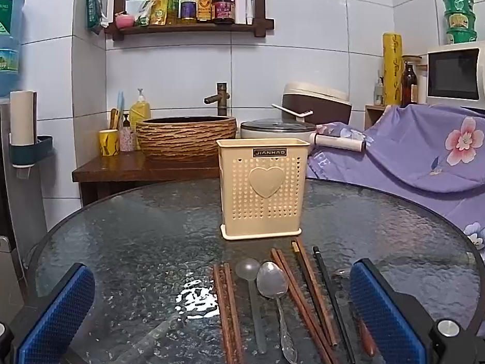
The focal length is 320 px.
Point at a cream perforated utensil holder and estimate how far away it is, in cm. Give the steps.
Position in the image: (262, 172)
Edge pixels: (221, 189), (304, 187)
Size in pixels = sqrt((304 - 221)**2 + (189 - 187)**2) = 83 px
Physical size ~ 13.5 cm
Depth = focal length * physical size / size in pixels = 320 * 13.5 / 83 = 52.0 cm
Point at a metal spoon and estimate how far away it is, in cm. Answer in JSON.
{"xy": [273, 285], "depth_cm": 35.6}
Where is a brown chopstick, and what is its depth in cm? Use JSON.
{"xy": [299, 249], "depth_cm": 45.9}
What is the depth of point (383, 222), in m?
0.555
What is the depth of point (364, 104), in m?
1.497
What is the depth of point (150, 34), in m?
1.358
